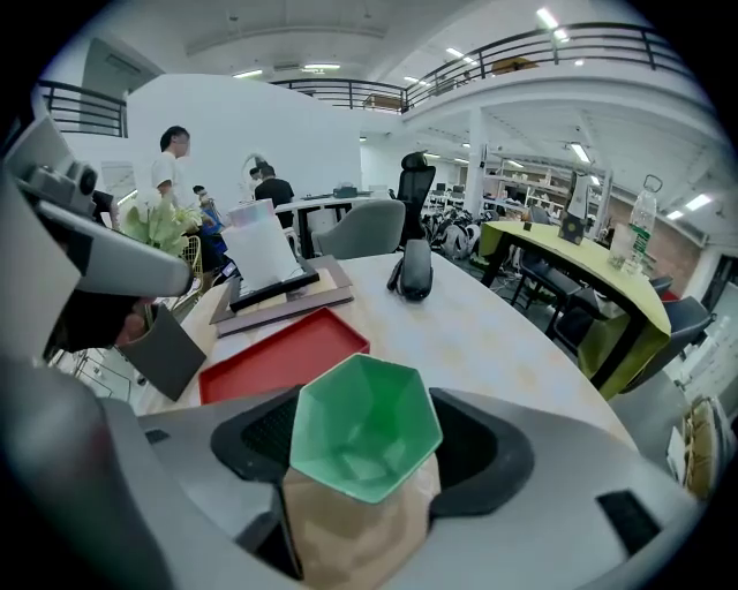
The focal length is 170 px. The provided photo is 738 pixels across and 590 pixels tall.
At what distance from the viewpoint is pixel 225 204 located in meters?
1.784

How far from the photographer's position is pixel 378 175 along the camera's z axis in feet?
12.301

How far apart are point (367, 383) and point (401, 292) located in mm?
193

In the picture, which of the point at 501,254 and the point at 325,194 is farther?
the point at 325,194

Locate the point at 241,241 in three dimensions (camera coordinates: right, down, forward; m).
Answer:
(-0.186, -0.086, 0.213)

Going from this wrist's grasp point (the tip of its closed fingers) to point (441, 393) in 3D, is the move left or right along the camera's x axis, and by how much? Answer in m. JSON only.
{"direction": "right", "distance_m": 0.049}

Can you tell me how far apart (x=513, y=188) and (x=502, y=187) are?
0.212 meters

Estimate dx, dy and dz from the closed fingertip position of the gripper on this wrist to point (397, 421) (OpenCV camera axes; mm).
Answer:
(28, 36, 6)

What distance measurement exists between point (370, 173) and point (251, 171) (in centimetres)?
283.9

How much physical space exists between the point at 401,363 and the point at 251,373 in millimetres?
179

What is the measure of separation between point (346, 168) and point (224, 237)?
2.816 metres

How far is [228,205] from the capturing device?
1823 millimetres

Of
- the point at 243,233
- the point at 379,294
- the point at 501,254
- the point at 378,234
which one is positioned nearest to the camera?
the point at 243,233

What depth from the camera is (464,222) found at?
6.932ft

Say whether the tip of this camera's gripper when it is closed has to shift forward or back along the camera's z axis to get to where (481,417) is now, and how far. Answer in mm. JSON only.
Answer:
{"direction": "back", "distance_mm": 48}

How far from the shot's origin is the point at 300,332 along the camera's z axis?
0.761ft

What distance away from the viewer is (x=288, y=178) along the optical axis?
2002 millimetres

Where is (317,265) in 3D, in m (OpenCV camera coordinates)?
(-0.105, -0.071, 0.344)

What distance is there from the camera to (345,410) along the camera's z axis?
0.113 meters

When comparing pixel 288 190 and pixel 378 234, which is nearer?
pixel 378 234

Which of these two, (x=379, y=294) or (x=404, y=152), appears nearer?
(x=379, y=294)

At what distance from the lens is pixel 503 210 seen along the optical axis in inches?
95.31

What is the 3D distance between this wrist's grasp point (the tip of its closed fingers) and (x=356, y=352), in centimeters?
9.7

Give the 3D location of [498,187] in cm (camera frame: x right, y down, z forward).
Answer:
(224.4, -196.3, 229.0)

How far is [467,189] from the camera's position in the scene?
8.140ft

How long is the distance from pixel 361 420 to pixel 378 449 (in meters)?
0.032

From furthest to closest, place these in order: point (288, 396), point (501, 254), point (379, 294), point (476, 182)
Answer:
point (476, 182)
point (501, 254)
point (379, 294)
point (288, 396)
